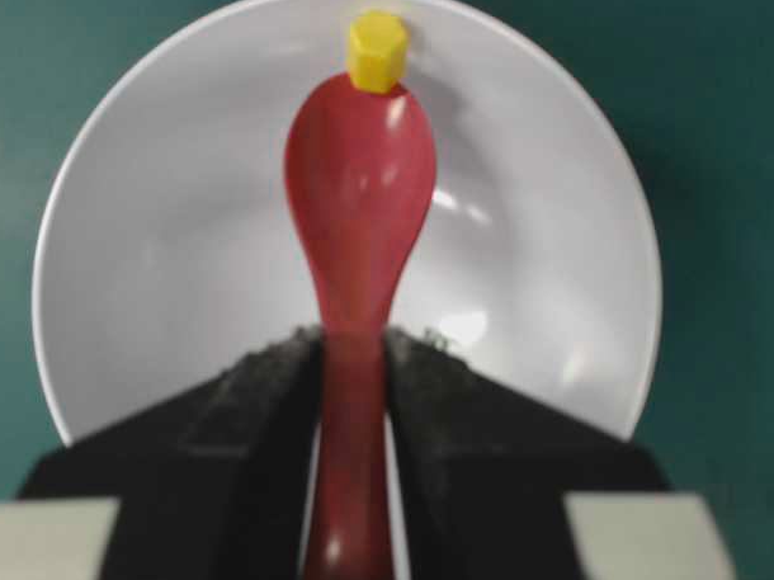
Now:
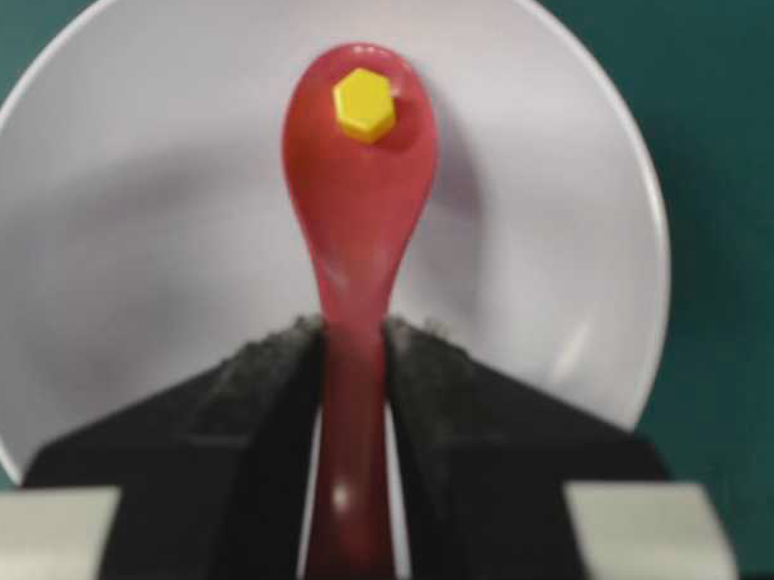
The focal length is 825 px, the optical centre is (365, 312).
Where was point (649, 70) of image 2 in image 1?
[688, 79]
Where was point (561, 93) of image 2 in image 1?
[582, 138]
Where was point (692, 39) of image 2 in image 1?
[734, 48]
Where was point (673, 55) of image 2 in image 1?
[714, 64]
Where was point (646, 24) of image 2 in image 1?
[689, 32]
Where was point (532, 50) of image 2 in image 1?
[557, 97]
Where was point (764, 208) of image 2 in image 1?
out of view
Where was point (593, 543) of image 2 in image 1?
on the gripper
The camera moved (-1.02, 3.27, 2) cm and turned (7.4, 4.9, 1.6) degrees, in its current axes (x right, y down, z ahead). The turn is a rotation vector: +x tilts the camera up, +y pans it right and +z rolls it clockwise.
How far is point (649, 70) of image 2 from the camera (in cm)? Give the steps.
Match in image 1: (688, 79)
Lens distortion: small
With the camera's turn undone = (688, 79) rotated by (-7.4, -4.9, -1.6) degrees = (597, 188)
Parallax in y = 188 - 70 = 118 px
Pixels from centre = 188 - 312 = -124 px
Depth = (focal length * move down - pixels from centre * move ahead) / parallax = (825 * 3.27 - (-124) * 2) / 118 = (2697.75 - (-248)) / 118 = 2945.75 / 118 = 25.0 cm
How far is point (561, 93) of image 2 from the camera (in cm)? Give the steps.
Match in image 1: (582, 138)
Lens distortion: small
With the camera's turn undone = (582, 138) rotated by (-7.4, -4.9, -1.6) degrees = (501, 244)
Parallax in y = 244 - 93 = 151 px
Pixels from centre = 244 - 312 = -68 px
Depth = (focal length * move down - pixels from centre * move ahead) / parallax = (825 * 3.27 - (-68) * 2) / 151 = (2697.75 - (-136)) / 151 = 2833.75 / 151 = 18.8 cm
